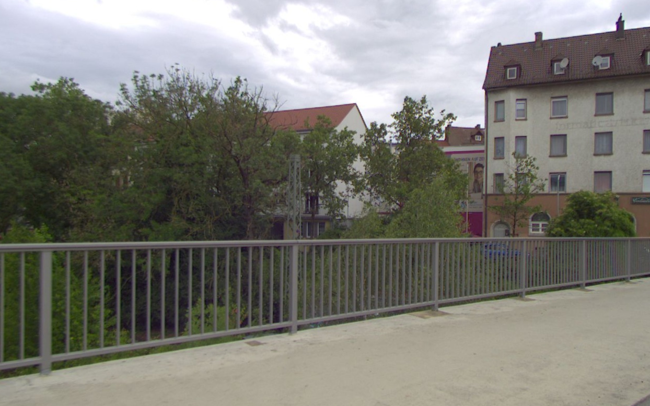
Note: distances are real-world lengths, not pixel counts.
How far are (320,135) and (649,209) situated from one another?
2669 centimetres

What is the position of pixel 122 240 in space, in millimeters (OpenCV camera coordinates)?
(-12219, 2193, 30881)

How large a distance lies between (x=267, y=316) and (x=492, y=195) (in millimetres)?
24984

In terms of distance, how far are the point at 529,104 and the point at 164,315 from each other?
34.3 meters

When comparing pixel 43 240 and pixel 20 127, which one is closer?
pixel 43 240

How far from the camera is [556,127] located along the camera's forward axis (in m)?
44.7

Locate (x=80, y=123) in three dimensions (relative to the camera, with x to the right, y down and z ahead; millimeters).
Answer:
(-20315, -6348, 42796)

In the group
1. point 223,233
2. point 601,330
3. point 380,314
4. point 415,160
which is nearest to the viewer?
point 601,330

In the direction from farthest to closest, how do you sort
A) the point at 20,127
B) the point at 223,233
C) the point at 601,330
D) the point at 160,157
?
the point at 20,127, the point at 223,233, the point at 160,157, the point at 601,330

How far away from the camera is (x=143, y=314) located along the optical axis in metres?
35.0

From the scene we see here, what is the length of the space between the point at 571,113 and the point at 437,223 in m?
33.5

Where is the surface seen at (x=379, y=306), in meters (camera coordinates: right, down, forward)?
(1.80, 3.30, 17.12)

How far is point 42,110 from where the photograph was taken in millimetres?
41039

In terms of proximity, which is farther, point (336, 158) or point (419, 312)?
point (336, 158)

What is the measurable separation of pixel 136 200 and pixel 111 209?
168 centimetres

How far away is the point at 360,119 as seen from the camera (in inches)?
2350

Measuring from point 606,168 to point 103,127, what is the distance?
135 feet

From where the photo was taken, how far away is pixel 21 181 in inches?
1550

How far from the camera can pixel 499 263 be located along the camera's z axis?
8175 mm

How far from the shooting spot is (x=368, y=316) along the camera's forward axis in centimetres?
1855

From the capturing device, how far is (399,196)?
3483cm

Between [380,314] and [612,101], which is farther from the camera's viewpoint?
[612,101]

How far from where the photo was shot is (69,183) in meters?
39.4
